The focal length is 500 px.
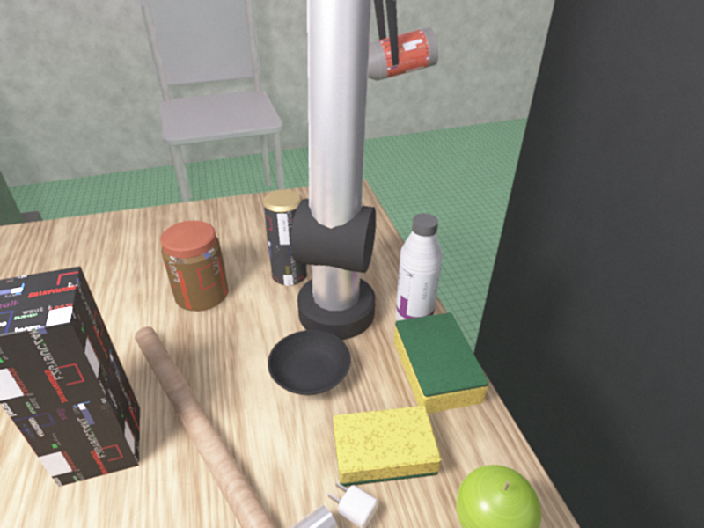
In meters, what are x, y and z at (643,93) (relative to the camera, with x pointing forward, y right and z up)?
(0.728, 0.425, 0.248)

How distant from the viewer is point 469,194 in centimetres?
239.3

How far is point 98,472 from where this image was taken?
0.49 meters

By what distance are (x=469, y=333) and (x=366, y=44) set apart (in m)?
1.33

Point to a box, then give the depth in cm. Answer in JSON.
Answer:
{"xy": [65, 377], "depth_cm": 40.9}

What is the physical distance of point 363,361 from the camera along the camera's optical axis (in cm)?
61.4

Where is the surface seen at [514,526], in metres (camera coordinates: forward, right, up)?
(0.405, 0.131, -0.213)

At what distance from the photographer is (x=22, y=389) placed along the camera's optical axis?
0.40m

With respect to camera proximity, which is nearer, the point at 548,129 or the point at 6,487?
the point at 6,487

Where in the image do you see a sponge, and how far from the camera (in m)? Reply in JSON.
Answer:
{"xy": [439, 363], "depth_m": 0.565}

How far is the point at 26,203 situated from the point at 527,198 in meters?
2.25

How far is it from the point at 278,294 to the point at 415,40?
44.6 centimetres

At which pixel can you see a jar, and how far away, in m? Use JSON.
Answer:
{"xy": [194, 265], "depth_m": 0.628}

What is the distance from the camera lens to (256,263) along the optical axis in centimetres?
76.6

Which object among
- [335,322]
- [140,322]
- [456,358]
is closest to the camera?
[456,358]

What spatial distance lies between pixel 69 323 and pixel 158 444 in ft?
0.67

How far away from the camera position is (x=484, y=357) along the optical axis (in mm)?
1378

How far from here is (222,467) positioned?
476 mm

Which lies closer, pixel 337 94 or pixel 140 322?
pixel 337 94

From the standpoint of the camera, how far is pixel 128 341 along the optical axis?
63.8cm

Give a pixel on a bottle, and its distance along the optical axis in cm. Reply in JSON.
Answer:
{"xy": [419, 269], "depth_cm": 59.5}
